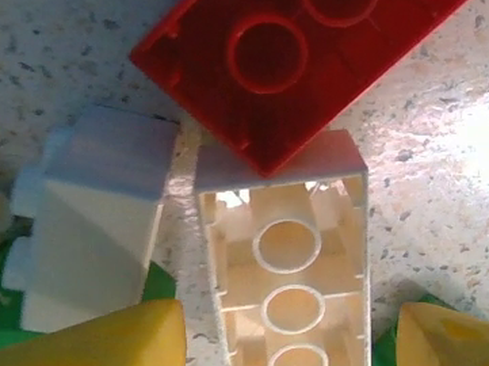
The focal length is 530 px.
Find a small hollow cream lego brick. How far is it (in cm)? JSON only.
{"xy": [287, 244], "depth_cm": 10.1}
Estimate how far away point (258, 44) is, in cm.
9.1
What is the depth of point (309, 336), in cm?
11.2
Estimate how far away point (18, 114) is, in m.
0.11
